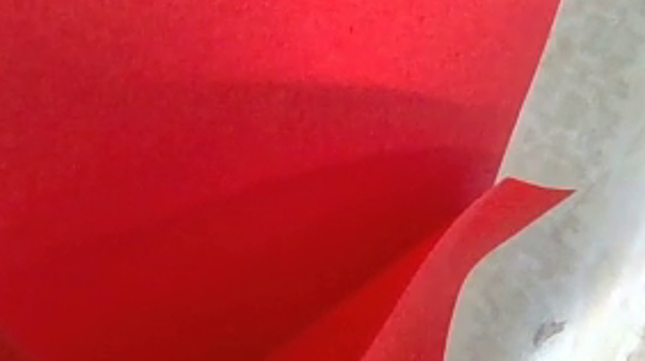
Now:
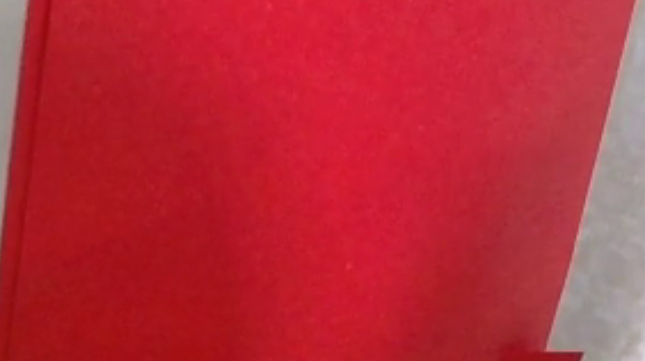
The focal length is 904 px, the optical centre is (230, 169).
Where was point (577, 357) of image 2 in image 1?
[541, 187]
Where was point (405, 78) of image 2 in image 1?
out of view
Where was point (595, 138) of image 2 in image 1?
out of view
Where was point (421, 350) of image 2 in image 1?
[360, 127]
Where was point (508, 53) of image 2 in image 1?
out of view
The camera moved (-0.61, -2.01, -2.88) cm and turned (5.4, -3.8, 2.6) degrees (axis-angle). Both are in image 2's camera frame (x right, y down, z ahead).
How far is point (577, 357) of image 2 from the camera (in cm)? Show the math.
In image 1: (541, 187)
Lens distortion: small
Corrected for the turn = (541, 187) rotated by (-5.4, 3.8, -2.6) degrees = (614, 258)
Disparity in y = 258 - 357 = -99 px
Pixels from centre = 258 - 169 = 89 px
Depth = (focal length * move down - pixels from centre * move ahead) / disparity = (904 * (-2.01) - 89 * (-2.88)) / (-99) = (-1817.04 - (-256.32)) / (-99) = -1560.72 / (-99) = 15.8 cm
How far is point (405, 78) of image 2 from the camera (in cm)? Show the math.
In image 1: out of view, so can't triangulate
Depth by eye: about 9.7 cm
